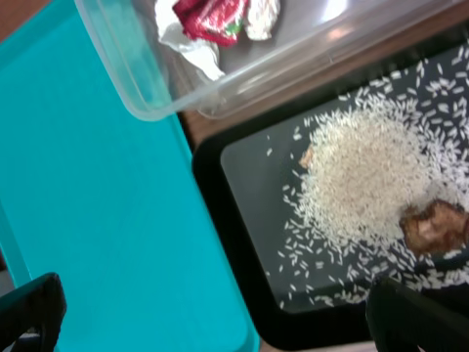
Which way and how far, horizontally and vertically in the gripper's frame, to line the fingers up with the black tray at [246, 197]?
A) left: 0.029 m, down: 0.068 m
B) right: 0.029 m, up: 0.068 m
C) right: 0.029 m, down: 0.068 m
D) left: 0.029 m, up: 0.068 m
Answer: C) right: 0.029 m, down: 0.068 m
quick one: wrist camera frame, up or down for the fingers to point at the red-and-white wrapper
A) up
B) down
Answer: A) up
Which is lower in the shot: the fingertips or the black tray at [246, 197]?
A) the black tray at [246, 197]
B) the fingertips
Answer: B) the fingertips
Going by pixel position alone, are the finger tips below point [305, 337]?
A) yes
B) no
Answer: B) no
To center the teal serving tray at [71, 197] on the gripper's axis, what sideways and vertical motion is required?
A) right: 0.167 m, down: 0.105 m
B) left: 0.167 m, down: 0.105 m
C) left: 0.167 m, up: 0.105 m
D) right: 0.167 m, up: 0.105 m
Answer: B) left: 0.167 m, down: 0.105 m
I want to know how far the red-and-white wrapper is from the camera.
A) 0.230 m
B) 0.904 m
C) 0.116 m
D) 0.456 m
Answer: A) 0.230 m
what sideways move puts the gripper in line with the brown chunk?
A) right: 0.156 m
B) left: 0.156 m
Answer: A) right: 0.156 m
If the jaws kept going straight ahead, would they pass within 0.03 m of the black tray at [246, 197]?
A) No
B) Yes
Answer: A) No
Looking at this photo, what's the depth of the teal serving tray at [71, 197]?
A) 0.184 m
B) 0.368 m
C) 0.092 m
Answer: B) 0.368 m
